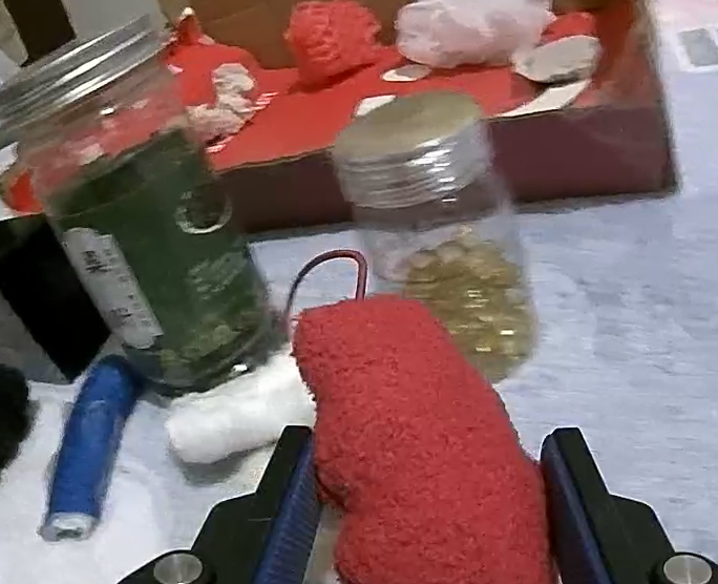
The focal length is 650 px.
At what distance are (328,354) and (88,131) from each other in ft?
0.328

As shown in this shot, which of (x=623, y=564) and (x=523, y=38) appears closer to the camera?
(x=623, y=564)

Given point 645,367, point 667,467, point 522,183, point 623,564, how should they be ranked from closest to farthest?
1. point 623,564
2. point 667,467
3. point 645,367
4. point 522,183

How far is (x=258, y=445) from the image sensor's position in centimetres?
18.6

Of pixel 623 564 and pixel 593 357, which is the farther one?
pixel 593 357

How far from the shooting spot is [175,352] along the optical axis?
0.204 m

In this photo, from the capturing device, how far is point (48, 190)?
17.6 centimetres

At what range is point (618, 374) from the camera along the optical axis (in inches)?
6.71

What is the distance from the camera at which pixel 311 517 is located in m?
0.107

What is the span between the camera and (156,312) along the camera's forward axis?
0.640 feet

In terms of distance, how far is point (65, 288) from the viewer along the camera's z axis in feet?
0.863

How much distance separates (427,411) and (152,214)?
0.365 feet

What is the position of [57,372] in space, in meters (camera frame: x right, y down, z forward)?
(-0.133, 0.035, 0.261)

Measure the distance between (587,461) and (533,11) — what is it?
336mm

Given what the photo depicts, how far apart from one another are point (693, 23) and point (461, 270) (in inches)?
12.20

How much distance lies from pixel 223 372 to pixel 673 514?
14.5 centimetres

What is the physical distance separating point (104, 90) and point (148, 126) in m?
0.018

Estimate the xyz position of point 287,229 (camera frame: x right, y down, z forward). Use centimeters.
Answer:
(-3.3, -2.8, 29.5)

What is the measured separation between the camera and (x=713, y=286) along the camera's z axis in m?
0.181

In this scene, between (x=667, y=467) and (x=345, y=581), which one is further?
(x=667, y=467)

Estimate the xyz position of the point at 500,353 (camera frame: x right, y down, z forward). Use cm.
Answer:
(4.0, 1.8, 18.2)

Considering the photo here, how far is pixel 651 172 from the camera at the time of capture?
22.0 centimetres

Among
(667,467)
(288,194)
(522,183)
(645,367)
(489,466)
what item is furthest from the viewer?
(288,194)
